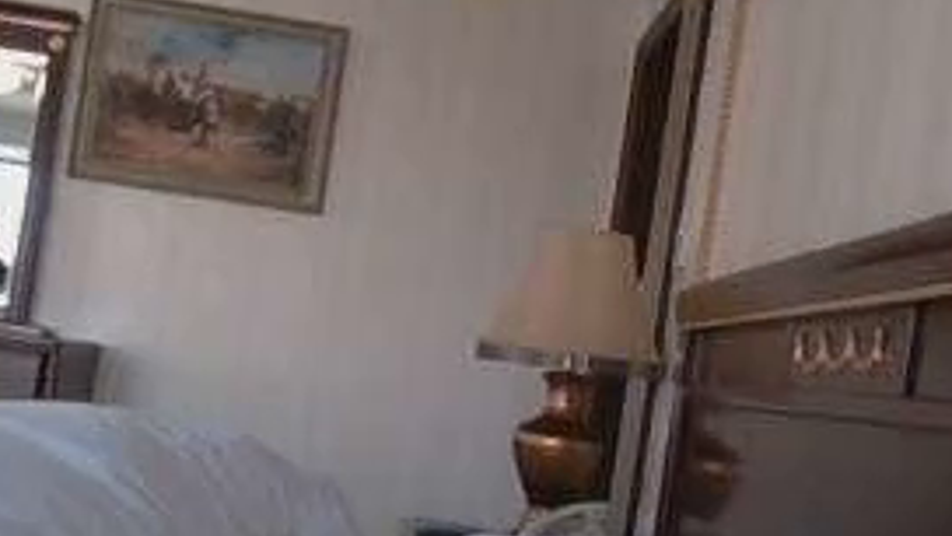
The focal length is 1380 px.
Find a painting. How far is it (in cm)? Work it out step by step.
Location: (201, 99)
Edges: (83, 82), (335, 121)
Size in pixels = sqrt((335 - 83)^2 + (121 - 82)^2) = 255 px
True size: about 79.1 cm
Distance from the camera = focal length * true size / size in pixels = 1380 * 79.1 / 255 = 428.1 cm
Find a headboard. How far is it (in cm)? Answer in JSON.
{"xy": [908, 471], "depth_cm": 146.1}
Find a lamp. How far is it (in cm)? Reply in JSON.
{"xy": [575, 320], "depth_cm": 300.6}
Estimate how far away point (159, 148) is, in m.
4.295
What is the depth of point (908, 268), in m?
1.525
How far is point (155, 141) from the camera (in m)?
4.294
